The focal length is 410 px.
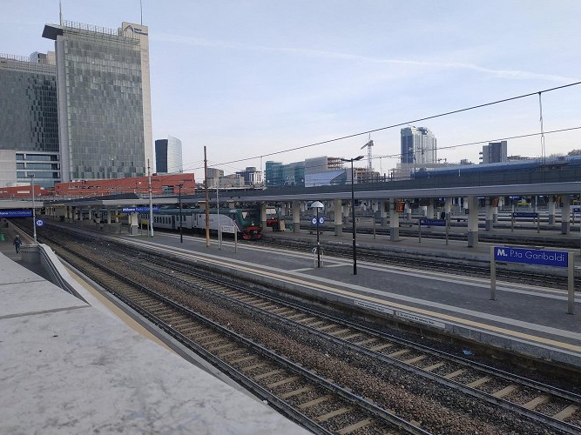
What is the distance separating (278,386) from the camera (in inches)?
353

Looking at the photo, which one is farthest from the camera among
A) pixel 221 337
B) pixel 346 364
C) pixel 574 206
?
pixel 574 206

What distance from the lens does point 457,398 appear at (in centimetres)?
827

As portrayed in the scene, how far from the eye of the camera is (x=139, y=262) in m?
28.5

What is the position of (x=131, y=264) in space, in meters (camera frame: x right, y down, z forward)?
(-10.66, 3.20, 27.28)

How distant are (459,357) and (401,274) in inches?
381

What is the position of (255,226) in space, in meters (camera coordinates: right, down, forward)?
(-3.39, 0.90, 39.56)

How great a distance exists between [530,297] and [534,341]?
5801 mm

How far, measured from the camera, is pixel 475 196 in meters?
27.3

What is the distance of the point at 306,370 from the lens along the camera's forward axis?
370 inches

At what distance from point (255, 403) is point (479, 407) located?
516 cm

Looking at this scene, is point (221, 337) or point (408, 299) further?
point (408, 299)

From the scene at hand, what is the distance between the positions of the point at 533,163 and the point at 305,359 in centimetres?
5606

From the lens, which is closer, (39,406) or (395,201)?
(39,406)

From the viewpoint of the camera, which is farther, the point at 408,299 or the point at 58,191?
the point at 58,191

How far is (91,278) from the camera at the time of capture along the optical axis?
75.7 ft

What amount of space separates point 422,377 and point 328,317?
4927 millimetres

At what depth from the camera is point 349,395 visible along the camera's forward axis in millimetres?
8209

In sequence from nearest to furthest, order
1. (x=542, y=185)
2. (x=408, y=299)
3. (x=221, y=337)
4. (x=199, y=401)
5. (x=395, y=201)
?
(x=199, y=401)
(x=221, y=337)
(x=408, y=299)
(x=542, y=185)
(x=395, y=201)

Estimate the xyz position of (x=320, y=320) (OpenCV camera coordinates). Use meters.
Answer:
(1.04, 3.55, 14.01)

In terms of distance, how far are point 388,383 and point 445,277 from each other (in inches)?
440

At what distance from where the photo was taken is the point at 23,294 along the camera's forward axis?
12.8m

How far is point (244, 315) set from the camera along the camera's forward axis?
14722 millimetres
